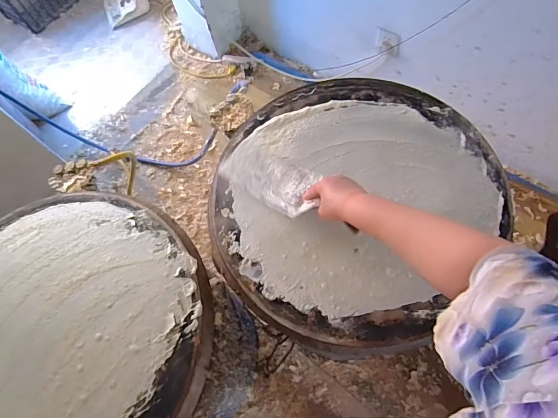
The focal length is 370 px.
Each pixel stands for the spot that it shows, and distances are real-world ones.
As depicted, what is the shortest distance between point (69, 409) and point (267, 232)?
1.464ft

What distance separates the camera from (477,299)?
1.141 ft

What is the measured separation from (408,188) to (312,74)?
1.204m

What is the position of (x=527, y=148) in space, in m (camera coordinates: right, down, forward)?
(0.890, -0.218, 1.319)

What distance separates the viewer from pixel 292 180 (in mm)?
726

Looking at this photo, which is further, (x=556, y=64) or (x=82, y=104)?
(x=82, y=104)

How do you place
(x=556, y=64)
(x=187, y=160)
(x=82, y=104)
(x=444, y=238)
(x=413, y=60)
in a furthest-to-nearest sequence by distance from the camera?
(x=82, y=104) > (x=187, y=160) > (x=413, y=60) > (x=556, y=64) > (x=444, y=238)

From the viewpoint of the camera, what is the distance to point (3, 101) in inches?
57.52

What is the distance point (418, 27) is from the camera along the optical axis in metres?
1.228

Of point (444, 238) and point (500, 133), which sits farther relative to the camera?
point (500, 133)

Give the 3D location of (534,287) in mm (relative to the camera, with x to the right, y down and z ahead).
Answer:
(217, 67, 313)

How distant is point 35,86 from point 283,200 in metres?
1.657

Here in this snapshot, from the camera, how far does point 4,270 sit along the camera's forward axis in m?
0.733

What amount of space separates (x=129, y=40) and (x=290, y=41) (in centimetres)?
94.1

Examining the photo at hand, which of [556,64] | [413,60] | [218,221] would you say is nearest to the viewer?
[218,221]

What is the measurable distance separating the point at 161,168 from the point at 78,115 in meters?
0.570

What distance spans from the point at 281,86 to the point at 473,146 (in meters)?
1.193

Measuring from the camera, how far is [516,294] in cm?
31.3

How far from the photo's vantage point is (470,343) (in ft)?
1.049

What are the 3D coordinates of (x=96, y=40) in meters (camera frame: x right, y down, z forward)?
(-1.012, -0.936, 2.033)

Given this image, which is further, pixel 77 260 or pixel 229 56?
pixel 229 56

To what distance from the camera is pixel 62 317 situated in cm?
67.6

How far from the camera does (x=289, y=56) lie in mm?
1781
